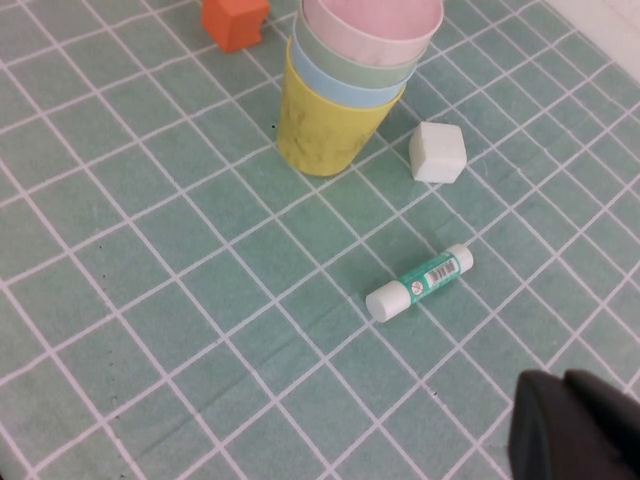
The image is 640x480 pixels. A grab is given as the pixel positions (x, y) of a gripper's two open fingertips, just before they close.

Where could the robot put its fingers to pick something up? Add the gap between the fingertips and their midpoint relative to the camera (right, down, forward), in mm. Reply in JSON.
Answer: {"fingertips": [[411, 133], [419, 183]], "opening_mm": 48, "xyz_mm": [78, -70, 462]}

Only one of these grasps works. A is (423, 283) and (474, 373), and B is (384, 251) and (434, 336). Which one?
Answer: B

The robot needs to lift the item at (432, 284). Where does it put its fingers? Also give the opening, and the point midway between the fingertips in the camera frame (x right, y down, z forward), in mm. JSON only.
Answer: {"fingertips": [[399, 261], [437, 311]], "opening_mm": 41, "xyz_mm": [71, 25, 408]}

